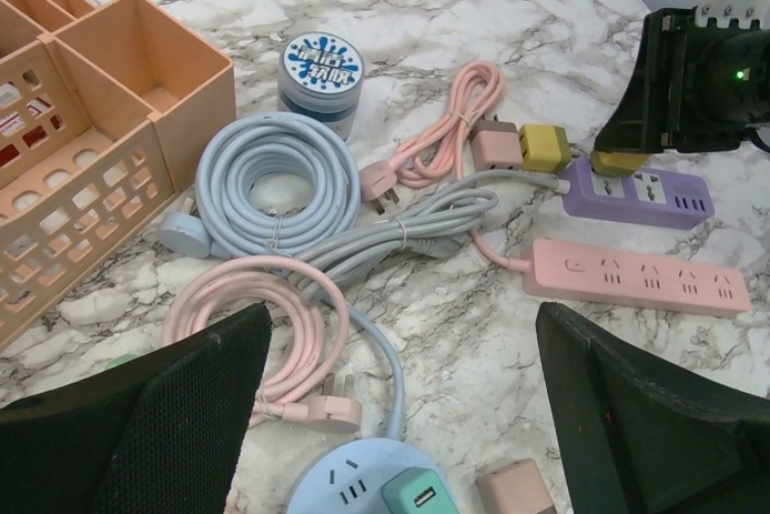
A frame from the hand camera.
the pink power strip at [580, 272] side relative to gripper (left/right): right
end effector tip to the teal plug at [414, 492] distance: 6.0 inches
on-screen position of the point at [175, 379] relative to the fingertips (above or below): below
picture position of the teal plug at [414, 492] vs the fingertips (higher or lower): lower
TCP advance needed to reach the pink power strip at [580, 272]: 6.5 inches
